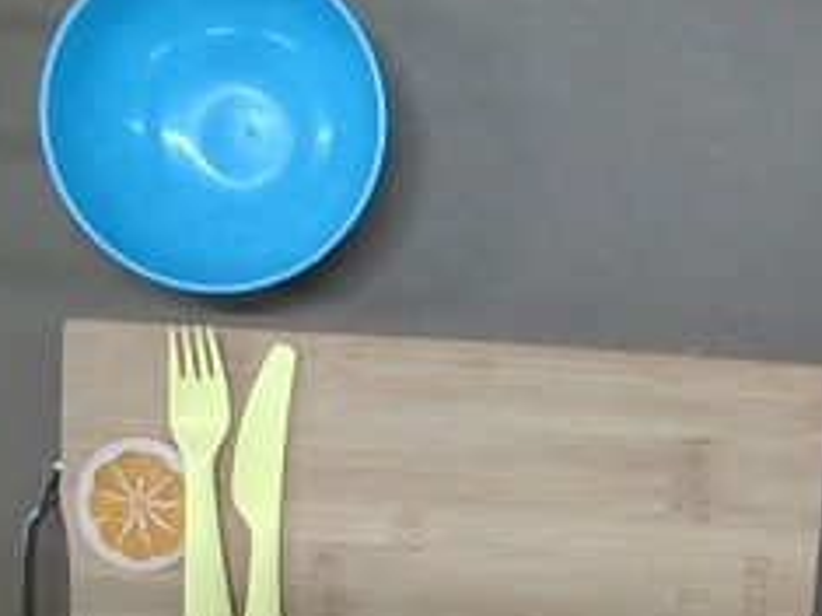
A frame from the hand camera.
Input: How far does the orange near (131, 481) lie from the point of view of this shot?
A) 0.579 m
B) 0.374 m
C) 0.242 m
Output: A
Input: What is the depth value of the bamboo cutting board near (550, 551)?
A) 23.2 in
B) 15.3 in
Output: A
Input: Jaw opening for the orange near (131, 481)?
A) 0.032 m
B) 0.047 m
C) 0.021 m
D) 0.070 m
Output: B
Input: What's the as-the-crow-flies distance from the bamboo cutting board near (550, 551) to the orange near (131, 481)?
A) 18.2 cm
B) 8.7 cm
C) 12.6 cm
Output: A
